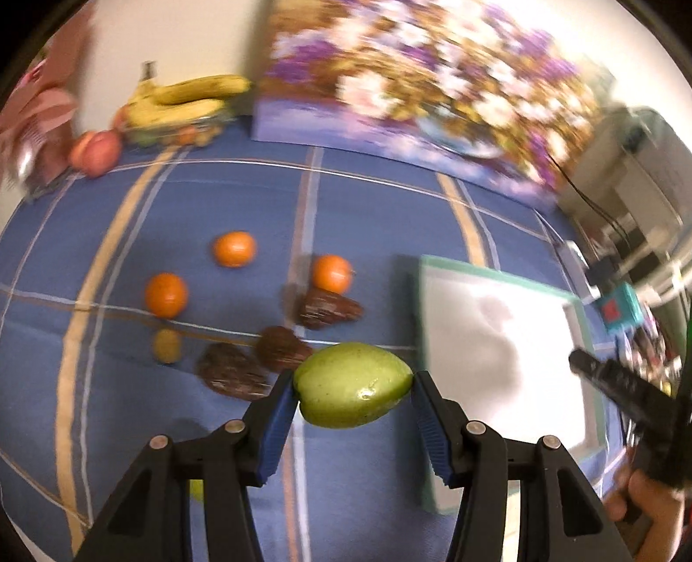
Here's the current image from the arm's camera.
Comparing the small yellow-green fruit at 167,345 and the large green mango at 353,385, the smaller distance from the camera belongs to the large green mango.
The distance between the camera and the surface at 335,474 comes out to 0.159 m.
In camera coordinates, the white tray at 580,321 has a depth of 0.281 m.
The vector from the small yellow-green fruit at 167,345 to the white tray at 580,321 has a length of 0.498 m.
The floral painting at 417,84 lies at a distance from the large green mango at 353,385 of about 0.388 m.
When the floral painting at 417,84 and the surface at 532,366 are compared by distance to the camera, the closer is the surface at 532,366.
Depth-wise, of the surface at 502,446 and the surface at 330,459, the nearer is the surface at 502,446.
